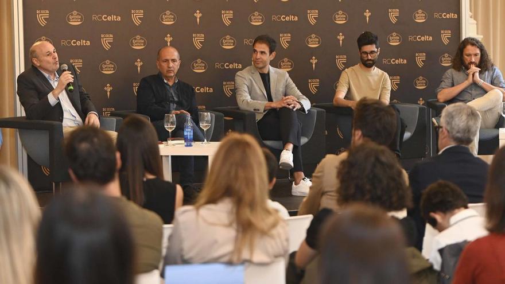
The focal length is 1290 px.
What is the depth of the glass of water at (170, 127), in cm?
974.7
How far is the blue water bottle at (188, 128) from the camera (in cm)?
971.3
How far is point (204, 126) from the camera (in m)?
9.857
